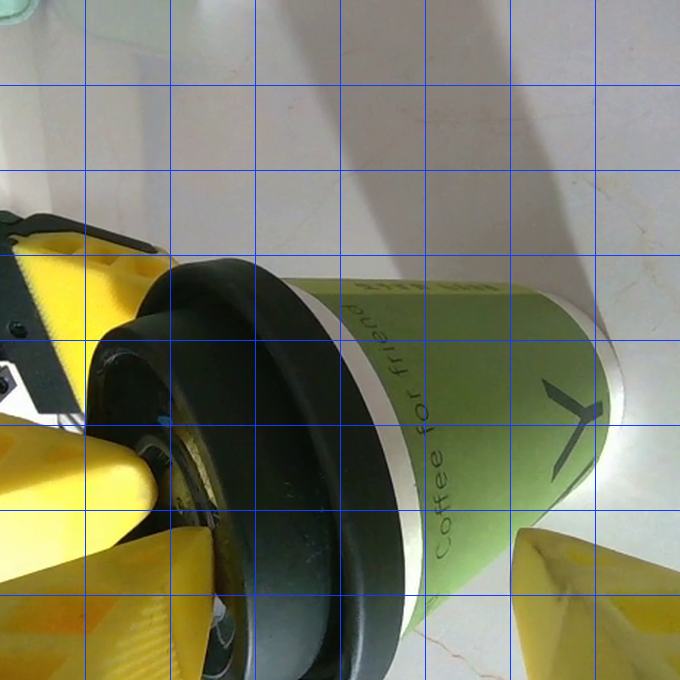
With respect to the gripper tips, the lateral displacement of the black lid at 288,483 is 11 mm to the left.
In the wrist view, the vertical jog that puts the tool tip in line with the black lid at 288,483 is 17 mm up.
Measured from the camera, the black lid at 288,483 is 84 mm away.
